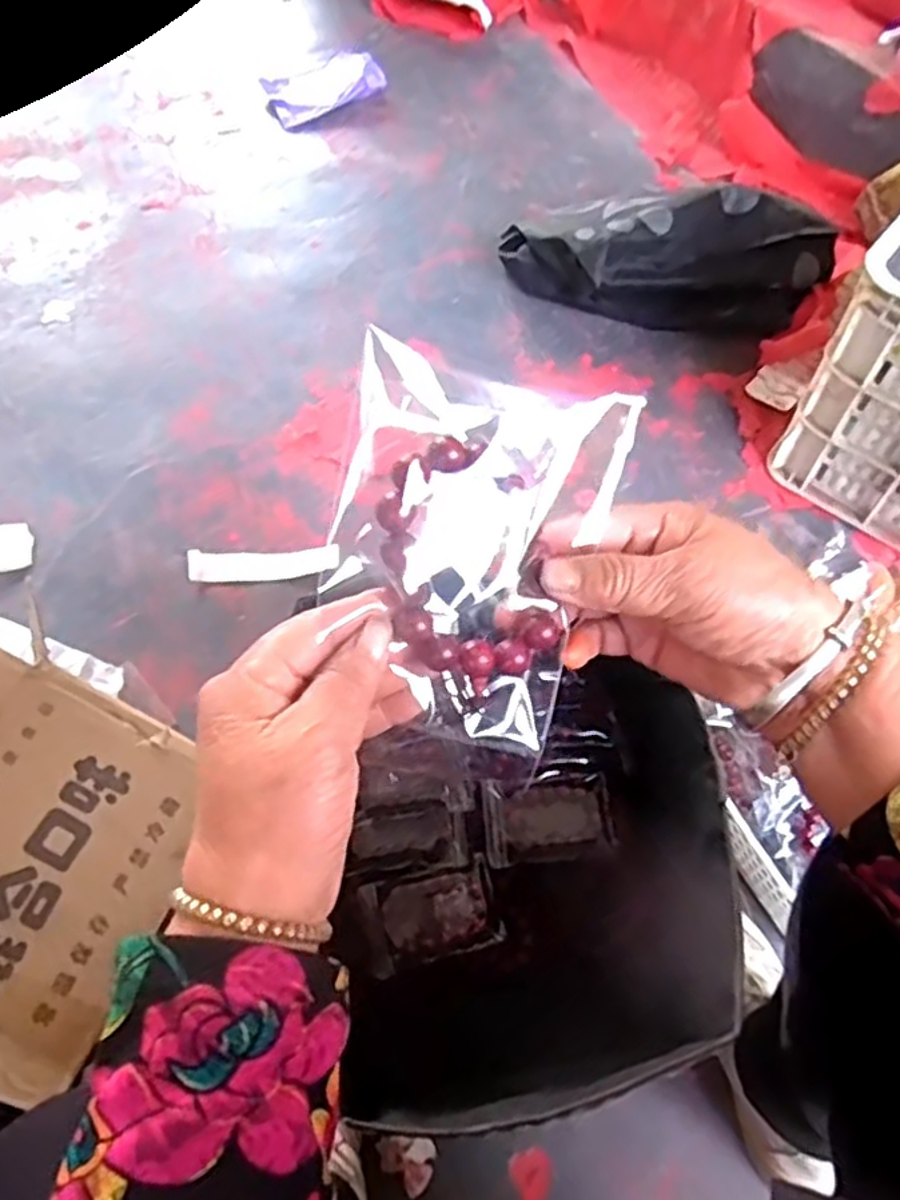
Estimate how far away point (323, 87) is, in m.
1.446
